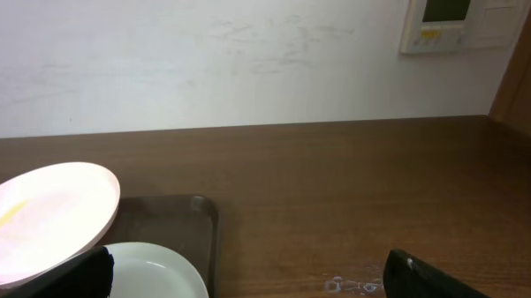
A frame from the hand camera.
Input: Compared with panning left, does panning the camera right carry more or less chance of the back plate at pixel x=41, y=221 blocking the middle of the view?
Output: Less.
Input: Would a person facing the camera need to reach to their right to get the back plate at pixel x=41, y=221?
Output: Yes.
